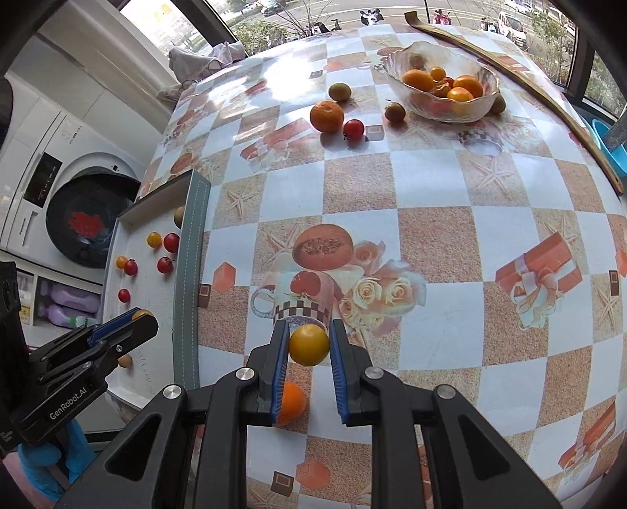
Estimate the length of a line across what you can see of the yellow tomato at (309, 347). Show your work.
True size ≈ 2.2 cm
Endpoints: (309, 323), (309, 366)
Apparent size = 366 − 323 = 43 px
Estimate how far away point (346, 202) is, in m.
0.204
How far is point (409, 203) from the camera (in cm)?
18.3
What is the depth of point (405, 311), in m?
0.163
